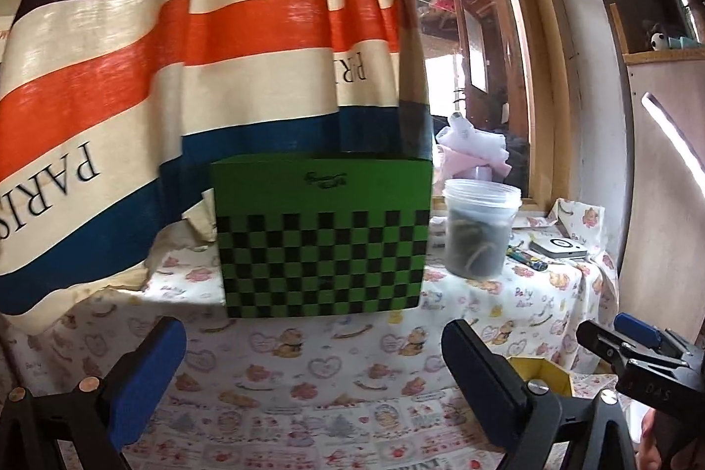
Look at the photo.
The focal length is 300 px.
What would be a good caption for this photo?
Gripper facing a cloth-covered surface by a window
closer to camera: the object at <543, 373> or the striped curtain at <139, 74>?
striped curtain
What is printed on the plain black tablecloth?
The cloth isn't plain black; it is a pale cloth printed with hearts, bears and other small pictures.
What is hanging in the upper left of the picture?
A striped curtain
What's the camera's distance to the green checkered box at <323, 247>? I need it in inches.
9.4
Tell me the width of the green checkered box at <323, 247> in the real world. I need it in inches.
6.8
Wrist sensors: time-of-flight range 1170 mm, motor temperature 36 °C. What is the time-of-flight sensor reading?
The time-of-flight sensor reads 1170 mm.
